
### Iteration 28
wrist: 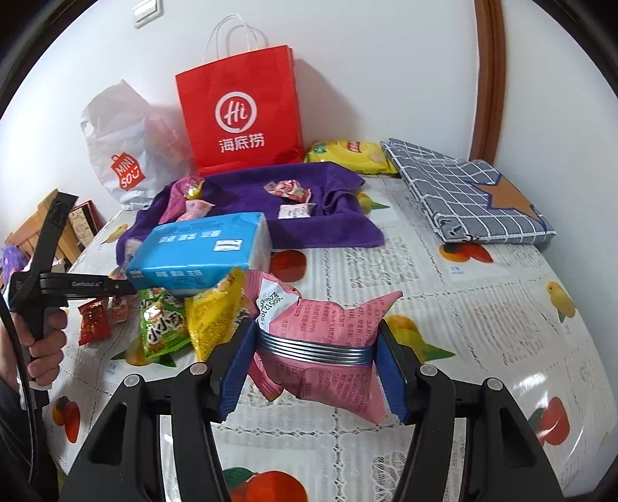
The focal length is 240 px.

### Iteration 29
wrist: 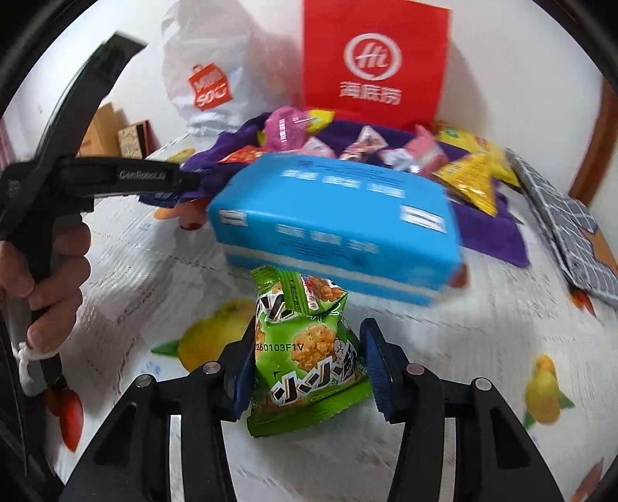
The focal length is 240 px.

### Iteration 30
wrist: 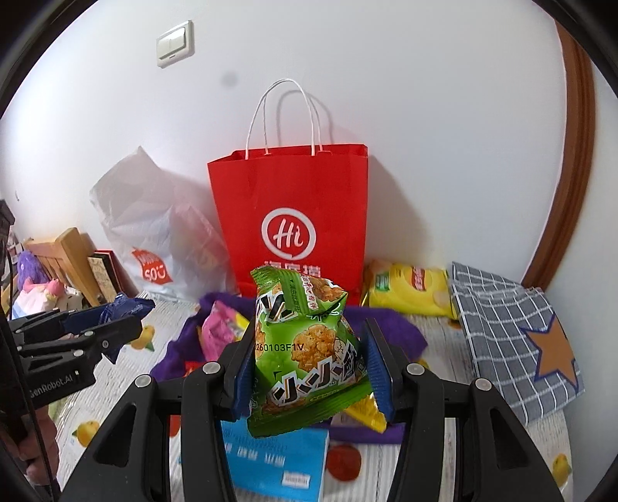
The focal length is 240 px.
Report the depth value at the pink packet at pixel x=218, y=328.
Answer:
0.319 m.
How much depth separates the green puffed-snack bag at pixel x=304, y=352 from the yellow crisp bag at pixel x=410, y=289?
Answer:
0.312 m.
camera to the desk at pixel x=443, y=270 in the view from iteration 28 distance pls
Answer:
0.239 m.
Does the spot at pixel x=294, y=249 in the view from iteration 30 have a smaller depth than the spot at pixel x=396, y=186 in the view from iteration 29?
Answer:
No.
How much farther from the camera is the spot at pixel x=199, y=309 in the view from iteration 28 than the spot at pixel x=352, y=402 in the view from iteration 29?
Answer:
0.091 m.
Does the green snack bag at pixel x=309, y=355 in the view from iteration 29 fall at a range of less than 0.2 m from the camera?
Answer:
Yes.
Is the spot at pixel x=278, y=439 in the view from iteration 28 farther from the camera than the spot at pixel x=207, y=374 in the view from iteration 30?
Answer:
Yes.
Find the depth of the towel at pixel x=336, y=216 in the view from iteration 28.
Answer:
0.270 m.
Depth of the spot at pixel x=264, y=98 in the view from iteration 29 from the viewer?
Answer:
0.333 m.
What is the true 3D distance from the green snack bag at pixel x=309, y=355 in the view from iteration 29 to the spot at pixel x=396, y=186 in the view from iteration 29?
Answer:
0.116 m.
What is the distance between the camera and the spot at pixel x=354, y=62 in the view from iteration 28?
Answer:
0.369 m.
